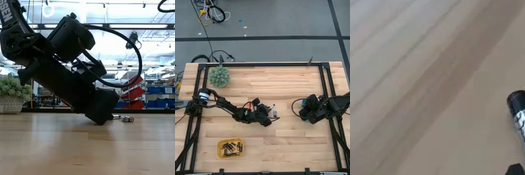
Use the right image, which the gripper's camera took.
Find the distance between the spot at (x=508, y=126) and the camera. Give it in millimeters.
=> about 119 millimeters
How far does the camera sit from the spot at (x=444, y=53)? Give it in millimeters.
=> about 170 millimeters
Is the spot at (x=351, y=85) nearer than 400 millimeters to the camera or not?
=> yes
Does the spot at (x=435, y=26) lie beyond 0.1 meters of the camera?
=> yes
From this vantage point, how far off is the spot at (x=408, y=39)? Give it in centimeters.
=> about 19.3 centimeters
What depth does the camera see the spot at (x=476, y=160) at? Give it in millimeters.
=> about 115 millimeters
